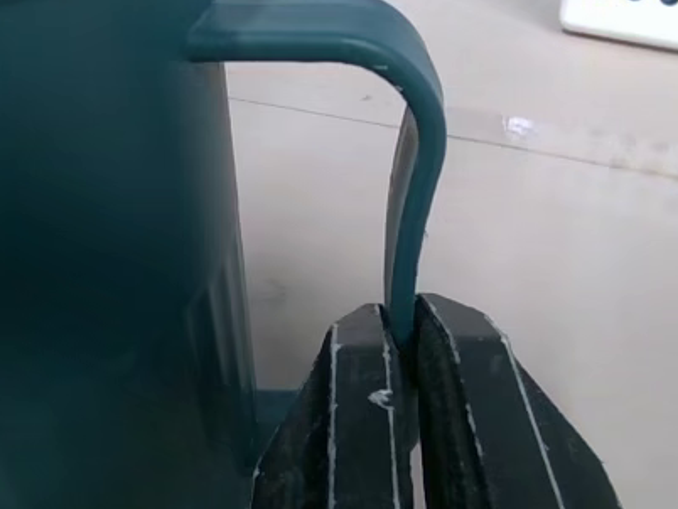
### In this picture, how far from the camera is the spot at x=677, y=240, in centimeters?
About 19.0 centimeters.

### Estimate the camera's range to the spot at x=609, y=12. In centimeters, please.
About 29.4 centimeters.

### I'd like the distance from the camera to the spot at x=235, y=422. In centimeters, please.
About 10.3 centimeters.

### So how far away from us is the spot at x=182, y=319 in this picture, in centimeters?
About 8.4 centimeters.

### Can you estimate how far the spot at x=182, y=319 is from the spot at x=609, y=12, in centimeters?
About 27.8 centimeters.

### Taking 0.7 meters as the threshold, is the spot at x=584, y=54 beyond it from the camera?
No.

